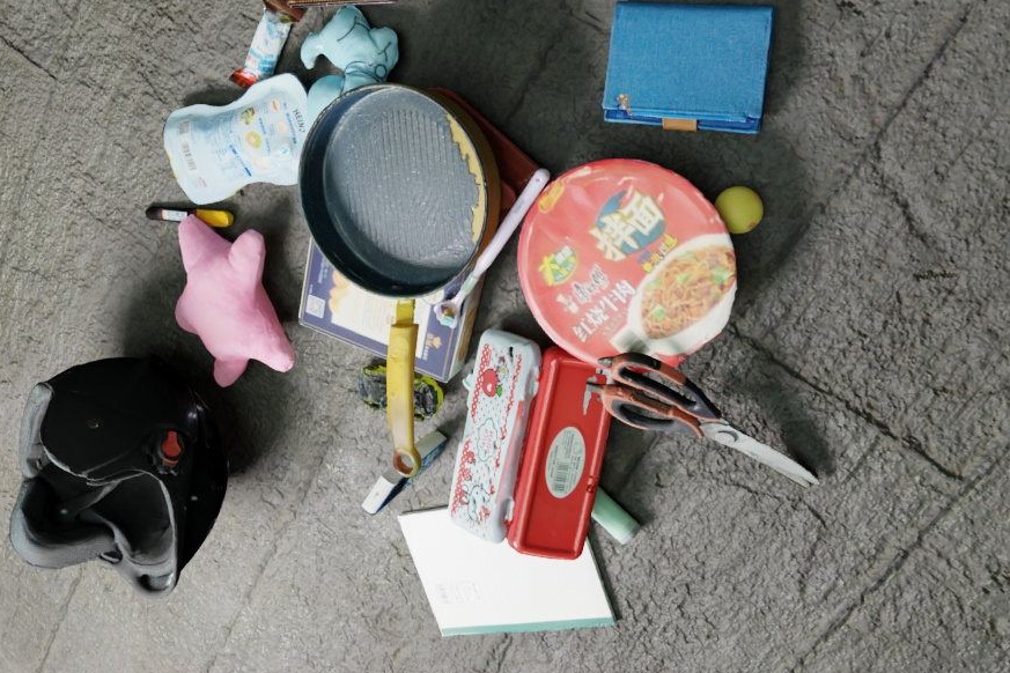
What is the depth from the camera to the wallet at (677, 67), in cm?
89.1
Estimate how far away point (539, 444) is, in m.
0.974
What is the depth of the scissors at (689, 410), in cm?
94.4
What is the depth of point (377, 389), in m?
1.094
